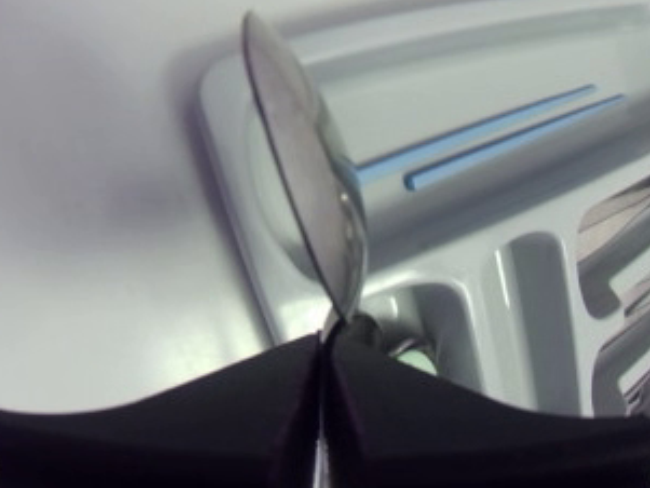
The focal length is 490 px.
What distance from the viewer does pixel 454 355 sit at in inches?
7.64

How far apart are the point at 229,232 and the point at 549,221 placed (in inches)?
4.98

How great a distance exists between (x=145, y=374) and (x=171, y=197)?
6.9 cm

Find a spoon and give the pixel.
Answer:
[301, 175]

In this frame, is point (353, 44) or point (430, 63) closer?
point (353, 44)

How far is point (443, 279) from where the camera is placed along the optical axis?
6.81 inches

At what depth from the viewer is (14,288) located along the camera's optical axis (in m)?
0.155

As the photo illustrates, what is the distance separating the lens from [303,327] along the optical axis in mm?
163

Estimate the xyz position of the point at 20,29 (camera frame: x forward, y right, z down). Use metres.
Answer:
(0.146, -0.115, -0.079)

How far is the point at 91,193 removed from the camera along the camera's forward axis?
0.163m

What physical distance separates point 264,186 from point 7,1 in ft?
0.422

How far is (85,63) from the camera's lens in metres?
0.158

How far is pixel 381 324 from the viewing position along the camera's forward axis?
0.205 m

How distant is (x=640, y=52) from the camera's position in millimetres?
270

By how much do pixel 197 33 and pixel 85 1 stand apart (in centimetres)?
4.7

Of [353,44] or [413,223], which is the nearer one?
[353,44]

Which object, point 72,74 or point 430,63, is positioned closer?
point 72,74

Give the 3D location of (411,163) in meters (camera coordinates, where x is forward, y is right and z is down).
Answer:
(0.205, 0.037, -0.034)
